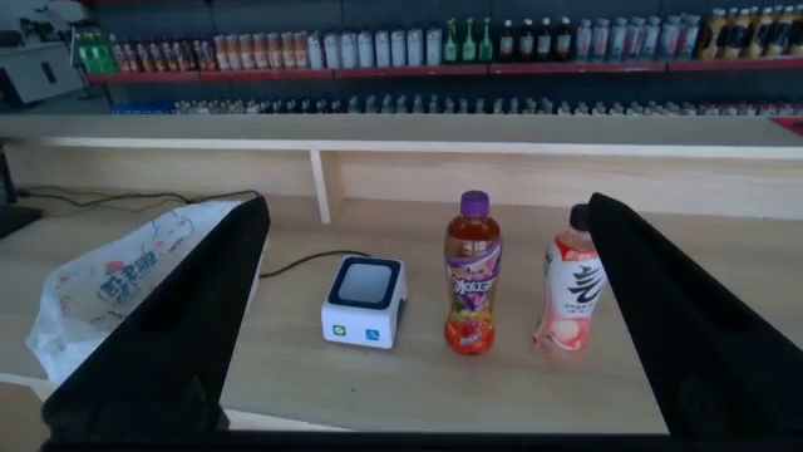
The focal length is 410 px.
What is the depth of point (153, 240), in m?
0.580
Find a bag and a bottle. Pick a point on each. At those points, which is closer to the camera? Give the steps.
Bag: pixel (95, 289), depth: about 53.5 cm
Bottle: pixel (472, 246), depth: about 38.6 cm
Comparison: 38.6 < 53.5
Closer: bottle
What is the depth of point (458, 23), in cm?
197.3
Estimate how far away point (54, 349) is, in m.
0.461
